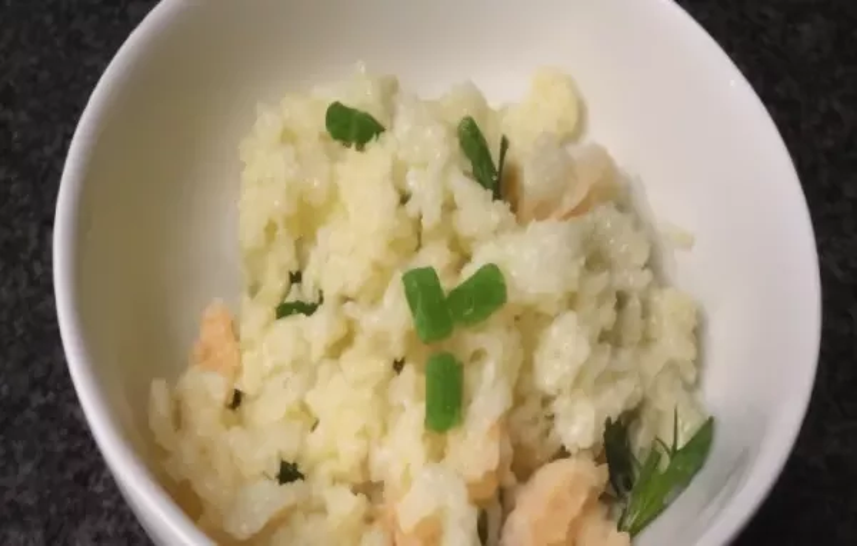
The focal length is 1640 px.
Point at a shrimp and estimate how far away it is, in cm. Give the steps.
Location: (563, 182)
Edges: (513, 202), (614, 165)
Apparent span = sqrt((614 - 513)^2 + (202 - 165)^2) = 108 px
Physical span: about 2.0 cm
Distance from the camera = focal length * physical span / apparent span = 1640 * 2.0 / 108 = 30.4 cm
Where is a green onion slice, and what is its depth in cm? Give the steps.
Location: (443, 392)
Edges: (442, 430), (444, 353)
Apparent span = sqrt((444 - 442)^2 + (430 - 353)^2) = 77 px
Physical span: about 1.3 cm
Distance from the camera = focal length * physical span / apparent span = 1640 * 1.3 / 77 = 27.7 cm
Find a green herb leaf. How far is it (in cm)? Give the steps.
Location: (666, 479)
Edges: (622, 528), (713, 419)
Apparent span = sqrt((713 - 622)^2 + (528 - 419)^2) = 142 px
Physical span: about 2.4 cm
Distance from the camera = focal length * physical span / apparent span = 1640 * 2.4 / 142 = 27.7 cm
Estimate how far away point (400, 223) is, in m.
0.291
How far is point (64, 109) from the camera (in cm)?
35.7
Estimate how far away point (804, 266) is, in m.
0.281
